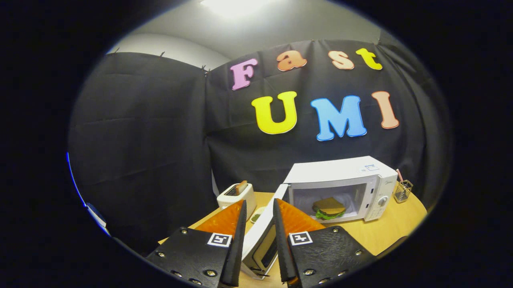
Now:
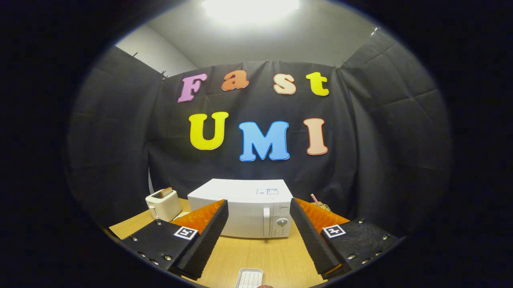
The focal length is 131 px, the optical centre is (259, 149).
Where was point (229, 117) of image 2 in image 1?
[297, 96]
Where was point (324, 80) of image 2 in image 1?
[373, 55]
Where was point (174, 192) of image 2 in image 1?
[249, 185]
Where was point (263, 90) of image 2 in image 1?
[323, 67]
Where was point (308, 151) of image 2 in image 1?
[383, 125]
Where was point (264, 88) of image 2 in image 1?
[323, 64]
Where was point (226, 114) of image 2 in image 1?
[293, 93]
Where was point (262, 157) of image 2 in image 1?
[340, 135]
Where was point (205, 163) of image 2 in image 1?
[278, 149]
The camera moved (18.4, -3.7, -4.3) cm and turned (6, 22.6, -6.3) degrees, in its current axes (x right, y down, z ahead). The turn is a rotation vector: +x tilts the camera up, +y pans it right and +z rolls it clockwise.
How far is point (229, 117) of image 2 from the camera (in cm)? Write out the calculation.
Same point in image 1: (297, 96)
Lens distortion: too large to triangulate
Estimated depth ≈ 91.0 cm
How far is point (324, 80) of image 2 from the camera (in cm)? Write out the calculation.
Same point in image 1: (373, 55)
Lens distortion: too large to triangulate
Estimated depth ≈ 86.9 cm
